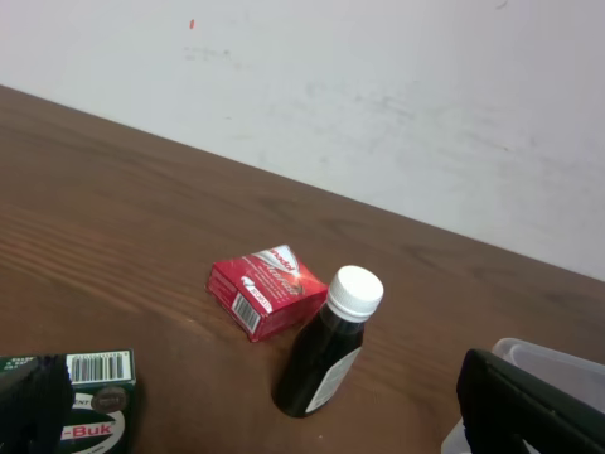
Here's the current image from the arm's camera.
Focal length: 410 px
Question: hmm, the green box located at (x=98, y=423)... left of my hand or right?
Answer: Left.

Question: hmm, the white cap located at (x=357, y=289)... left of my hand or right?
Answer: Right.

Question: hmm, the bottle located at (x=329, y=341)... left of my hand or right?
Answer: Right.

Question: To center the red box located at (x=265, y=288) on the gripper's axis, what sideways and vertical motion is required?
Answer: 0.9 centimeters to the right; 11.9 centimeters down.

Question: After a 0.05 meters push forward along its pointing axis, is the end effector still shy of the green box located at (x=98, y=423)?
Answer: Yes.

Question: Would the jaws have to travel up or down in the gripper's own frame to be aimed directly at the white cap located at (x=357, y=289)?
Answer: Down.

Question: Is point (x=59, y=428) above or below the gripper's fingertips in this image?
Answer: Below.

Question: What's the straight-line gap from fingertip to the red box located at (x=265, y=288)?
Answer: Around 24.0 centimeters.

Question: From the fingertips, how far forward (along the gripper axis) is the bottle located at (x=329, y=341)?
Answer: Around 12.7 centimeters.

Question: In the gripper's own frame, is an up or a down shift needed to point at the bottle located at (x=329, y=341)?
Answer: Down.

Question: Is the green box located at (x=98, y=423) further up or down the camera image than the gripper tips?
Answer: Down.

